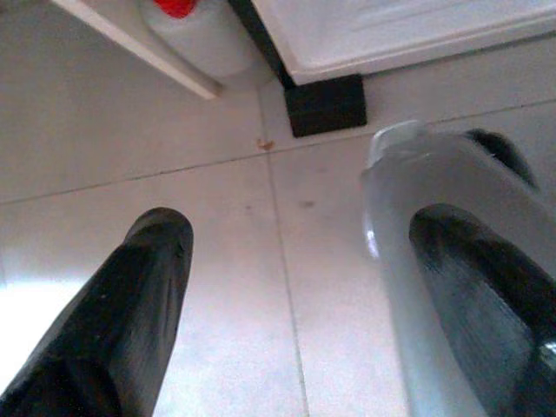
### Could you estimate how far the spot at (449, 59) is from the camera? Measure in centimetres. Number only.
50.7

### If I'm looking through this camera, how far away is the spot at (491, 334)? Measure in centimetres. Number only.
6.8

### How much farther from the camera is the spot at (260, 401) than the spot at (506, 262)? Measure in centimetres. Number only.
49.1

### Please estimate how far the spot at (487, 309) lies from the spot at (508, 265). Measure in centimetres. Number only.
0.9

### Checking: how far is the spot at (508, 265) from my camera right now? Measure in centimetres. Number only.
6.8

